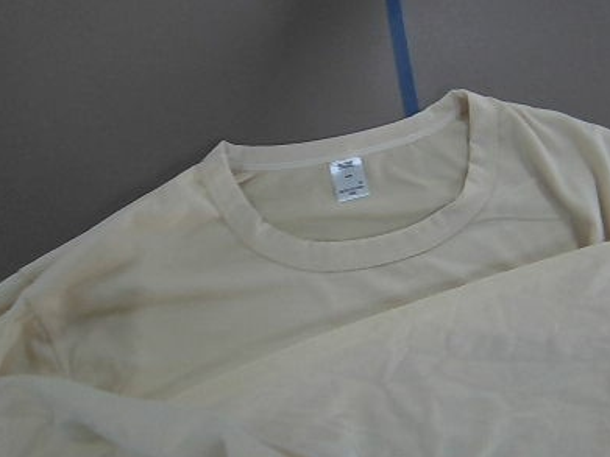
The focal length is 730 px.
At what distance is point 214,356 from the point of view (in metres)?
0.425

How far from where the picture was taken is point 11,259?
425mm

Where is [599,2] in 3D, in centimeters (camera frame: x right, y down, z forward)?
(20.6, -15.8, 49.3)

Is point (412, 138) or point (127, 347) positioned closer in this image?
point (127, 347)

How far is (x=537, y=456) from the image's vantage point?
0.432 meters

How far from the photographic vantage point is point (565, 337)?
1.464 feet

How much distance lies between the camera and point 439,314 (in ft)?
1.448

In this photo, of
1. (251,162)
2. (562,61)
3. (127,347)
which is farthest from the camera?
(562,61)

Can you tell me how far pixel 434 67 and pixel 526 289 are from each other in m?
0.154

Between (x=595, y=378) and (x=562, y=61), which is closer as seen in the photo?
(x=595, y=378)

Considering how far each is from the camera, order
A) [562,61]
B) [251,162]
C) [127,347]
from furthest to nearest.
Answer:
[562,61], [251,162], [127,347]

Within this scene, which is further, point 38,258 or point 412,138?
point 412,138

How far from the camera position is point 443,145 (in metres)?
0.463

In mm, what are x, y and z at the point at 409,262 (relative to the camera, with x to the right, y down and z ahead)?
(64, 21, 447)

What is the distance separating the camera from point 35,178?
435mm

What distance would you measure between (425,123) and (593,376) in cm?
18.6

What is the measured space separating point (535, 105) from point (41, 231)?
322 mm

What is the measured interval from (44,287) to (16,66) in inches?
5.57

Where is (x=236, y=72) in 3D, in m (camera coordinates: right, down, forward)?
(-0.044, -0.100, 0.459)

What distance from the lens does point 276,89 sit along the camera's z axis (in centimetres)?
45.9

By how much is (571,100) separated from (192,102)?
250 mm

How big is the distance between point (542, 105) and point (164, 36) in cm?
25.1

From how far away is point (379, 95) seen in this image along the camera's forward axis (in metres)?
0.465
